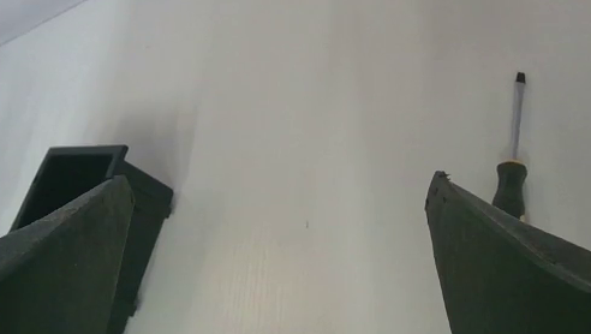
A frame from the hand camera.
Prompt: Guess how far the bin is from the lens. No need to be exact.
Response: approximately 45 centimetres

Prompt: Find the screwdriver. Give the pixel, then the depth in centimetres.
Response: (514,136), 33 centimetres

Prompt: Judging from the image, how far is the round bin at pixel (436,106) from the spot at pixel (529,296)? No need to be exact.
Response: I can't tell, because I don't see any round bin.

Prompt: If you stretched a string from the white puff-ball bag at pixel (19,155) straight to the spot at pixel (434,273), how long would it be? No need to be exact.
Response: I can't spot any white puff-ball bag.

